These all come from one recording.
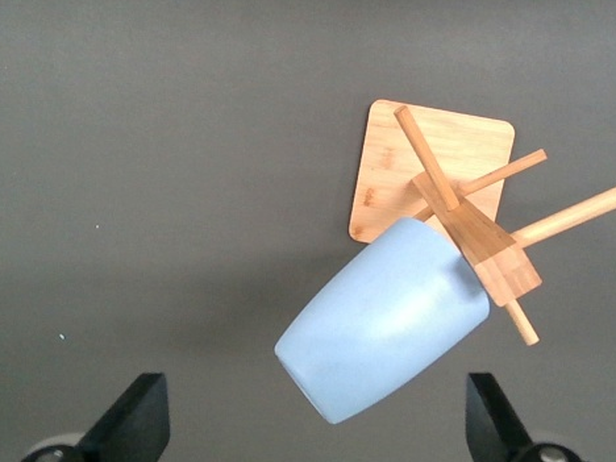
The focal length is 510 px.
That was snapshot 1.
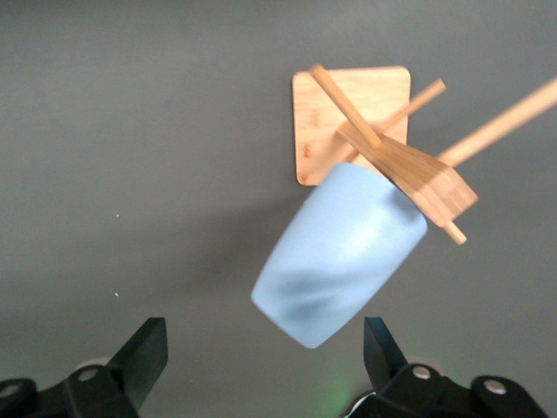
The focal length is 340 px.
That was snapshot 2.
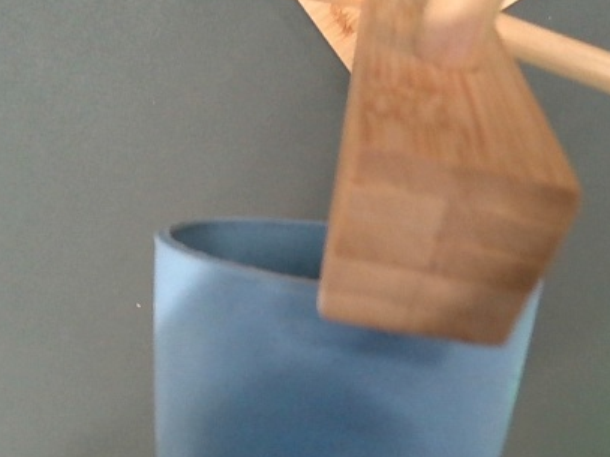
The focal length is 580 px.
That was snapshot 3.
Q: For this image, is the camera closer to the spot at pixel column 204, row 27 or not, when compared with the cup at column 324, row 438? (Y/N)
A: N
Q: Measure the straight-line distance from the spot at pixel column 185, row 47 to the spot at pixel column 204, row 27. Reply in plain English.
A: Looks like 2.0 cm.
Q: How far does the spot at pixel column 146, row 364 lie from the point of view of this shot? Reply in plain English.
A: Looks like 59.4 cm.
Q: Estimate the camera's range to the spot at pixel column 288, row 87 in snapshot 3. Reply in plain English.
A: I'd estimate 41.4 cm.
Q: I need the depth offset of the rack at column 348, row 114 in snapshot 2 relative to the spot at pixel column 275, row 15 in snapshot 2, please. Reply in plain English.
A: Close to -19.0 cm.
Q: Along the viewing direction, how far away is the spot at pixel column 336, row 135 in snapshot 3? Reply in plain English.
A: Depth: 42.9 cm.
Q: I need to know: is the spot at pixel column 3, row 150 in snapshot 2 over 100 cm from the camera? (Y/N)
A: N
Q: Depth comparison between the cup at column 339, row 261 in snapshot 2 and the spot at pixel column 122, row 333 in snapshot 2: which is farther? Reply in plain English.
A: The spot at pixel column 122, row 333 in snapshot 2, it's more distant.
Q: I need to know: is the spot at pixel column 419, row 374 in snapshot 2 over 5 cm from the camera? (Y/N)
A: Y
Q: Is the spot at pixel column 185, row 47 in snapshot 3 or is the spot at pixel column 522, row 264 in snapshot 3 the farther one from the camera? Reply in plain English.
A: The spot at pixel column 185, row 47 in snapshot 3 is farther.
